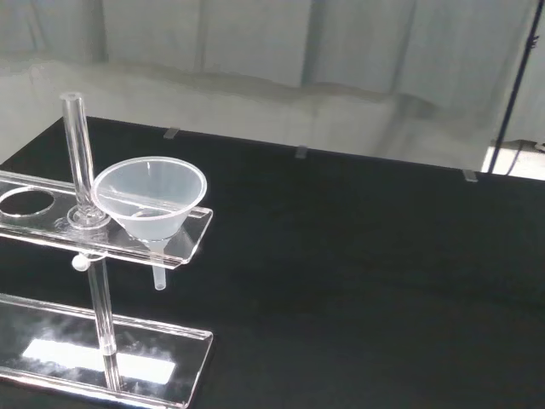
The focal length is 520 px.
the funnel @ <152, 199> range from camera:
45.0 cm
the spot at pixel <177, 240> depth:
42.5 cm
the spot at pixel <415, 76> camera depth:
116.6 cm
